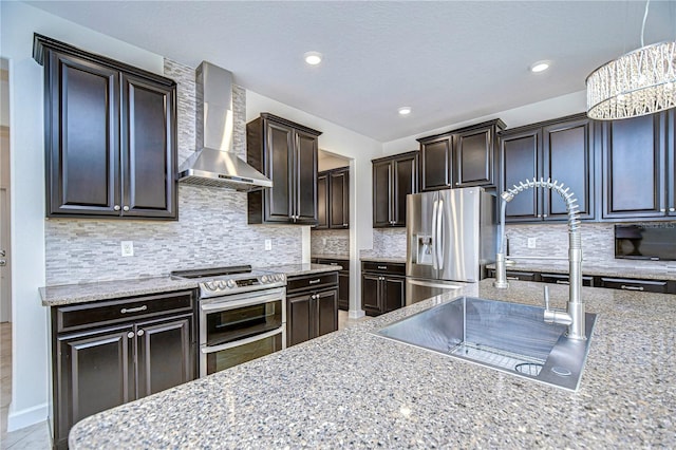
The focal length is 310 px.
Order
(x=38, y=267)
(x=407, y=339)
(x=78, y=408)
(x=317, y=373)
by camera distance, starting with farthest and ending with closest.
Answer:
(x=38, y=267) → (x=78, y=408) → (x=407, y=339) → (x=317, y=373)

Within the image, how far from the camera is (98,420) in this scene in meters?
0.59

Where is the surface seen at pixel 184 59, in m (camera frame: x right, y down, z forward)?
(-1.38, -1.48, 2.75)

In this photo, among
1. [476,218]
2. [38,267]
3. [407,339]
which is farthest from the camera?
[476,218]

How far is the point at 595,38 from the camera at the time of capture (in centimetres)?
243

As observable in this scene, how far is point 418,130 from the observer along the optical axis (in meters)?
4.72

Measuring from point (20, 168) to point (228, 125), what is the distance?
1.49 meters

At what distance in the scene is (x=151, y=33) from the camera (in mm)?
2373

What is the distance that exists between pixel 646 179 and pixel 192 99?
14.0 feet

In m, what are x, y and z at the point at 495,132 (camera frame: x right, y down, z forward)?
(1.87, -1.10, 3.64)

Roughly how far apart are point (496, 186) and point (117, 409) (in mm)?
3888

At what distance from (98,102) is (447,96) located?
3.27m

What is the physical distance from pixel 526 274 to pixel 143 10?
4037 mm

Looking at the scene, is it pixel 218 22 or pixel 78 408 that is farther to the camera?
pixel 218 22

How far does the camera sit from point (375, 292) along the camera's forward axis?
179 inches

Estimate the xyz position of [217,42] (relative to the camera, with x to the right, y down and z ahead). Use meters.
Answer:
(-0.98, -1.47, 2.49)

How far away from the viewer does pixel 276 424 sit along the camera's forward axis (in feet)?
1.83

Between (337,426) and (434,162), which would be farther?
(434,162)

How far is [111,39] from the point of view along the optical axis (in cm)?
245

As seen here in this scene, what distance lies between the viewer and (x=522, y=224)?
361cm

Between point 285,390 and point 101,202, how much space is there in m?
2.12

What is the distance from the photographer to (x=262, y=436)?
52cm

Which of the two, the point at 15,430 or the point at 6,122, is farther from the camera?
the point at 6,122
